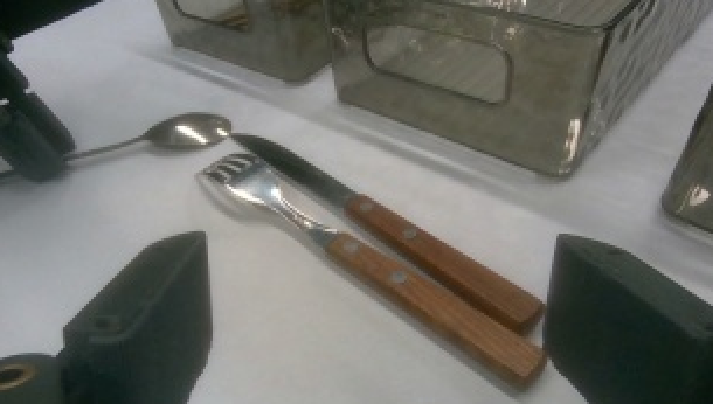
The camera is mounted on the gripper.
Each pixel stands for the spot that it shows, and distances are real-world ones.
Q: distance from pixel column 277, row 187 to pixel column 496, row 337? Answer in a sentence.
A: The distance is about 12.8 cm.
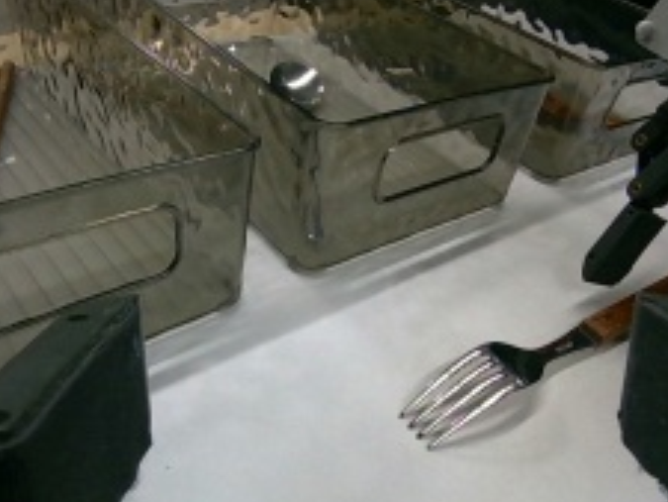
Q: distance from pixel column 431, row 328 to pixel column 170, row 485? Answer in a sentence.
A: The distance is about 13.1 cm.
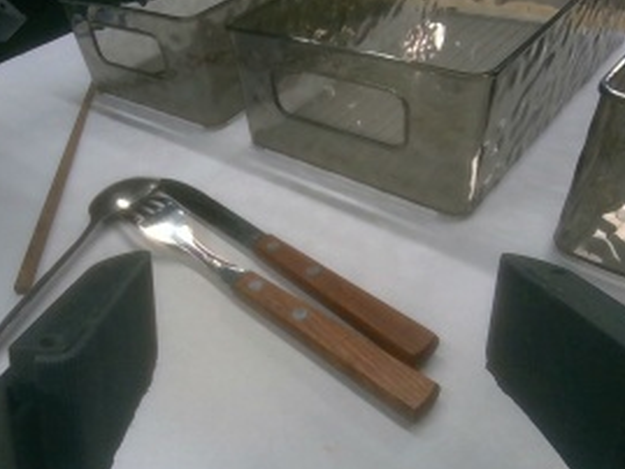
Q: distance from pixel column 498, row 319 to pixel column 458, row 300? Answer in a sentence.
A: The distance is about 12.5 cm.
